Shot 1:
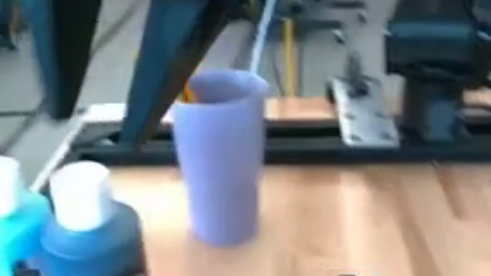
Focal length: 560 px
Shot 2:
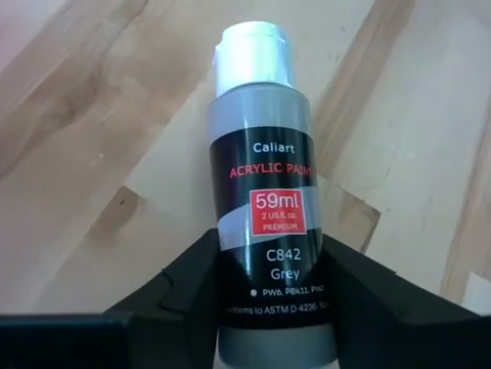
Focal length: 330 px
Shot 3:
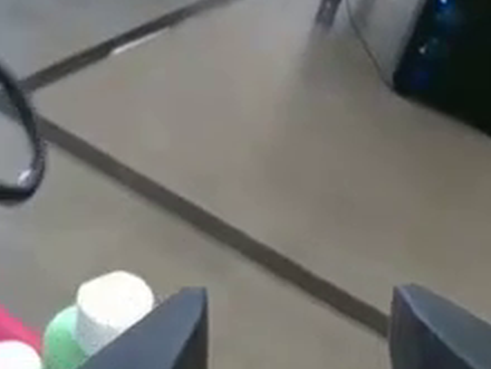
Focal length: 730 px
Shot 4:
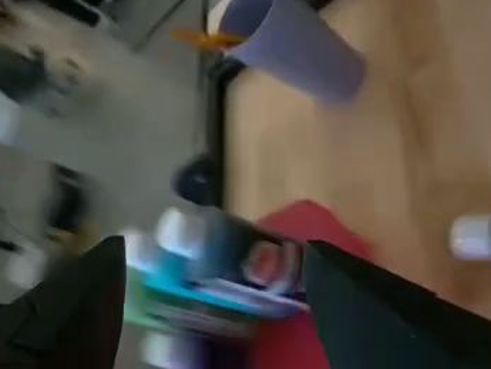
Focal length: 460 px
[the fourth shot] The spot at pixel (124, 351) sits 216.9 cm from the camera.
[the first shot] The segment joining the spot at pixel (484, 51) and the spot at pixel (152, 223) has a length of 32.8 cm.
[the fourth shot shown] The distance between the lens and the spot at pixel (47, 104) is 424.7 cm.
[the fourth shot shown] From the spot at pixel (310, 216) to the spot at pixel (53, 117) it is 444.2 cm.
